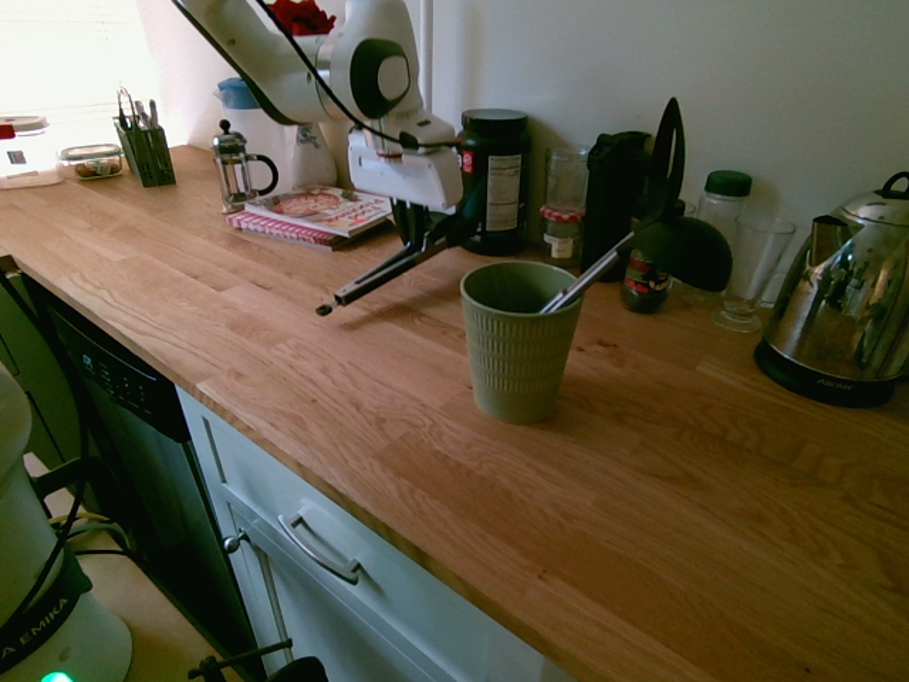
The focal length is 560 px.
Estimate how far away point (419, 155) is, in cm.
71.9
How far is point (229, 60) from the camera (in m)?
0.604
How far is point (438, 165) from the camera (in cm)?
71.6
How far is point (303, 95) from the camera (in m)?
0.635
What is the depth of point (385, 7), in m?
0.646
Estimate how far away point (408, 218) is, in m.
0.820
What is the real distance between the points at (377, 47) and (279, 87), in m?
0.124
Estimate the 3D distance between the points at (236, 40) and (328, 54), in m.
0.094
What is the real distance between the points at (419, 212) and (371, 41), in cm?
25.7
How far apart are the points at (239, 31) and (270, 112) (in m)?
0.106
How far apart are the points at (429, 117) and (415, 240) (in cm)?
18.2
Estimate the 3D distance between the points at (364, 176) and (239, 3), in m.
0.294
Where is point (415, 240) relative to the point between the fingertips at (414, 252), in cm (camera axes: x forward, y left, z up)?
-2.4, -0.4, 1.4
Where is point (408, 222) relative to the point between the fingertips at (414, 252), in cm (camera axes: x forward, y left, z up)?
-4.4, 0.5, 3.7
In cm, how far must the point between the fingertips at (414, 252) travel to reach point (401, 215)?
6.6
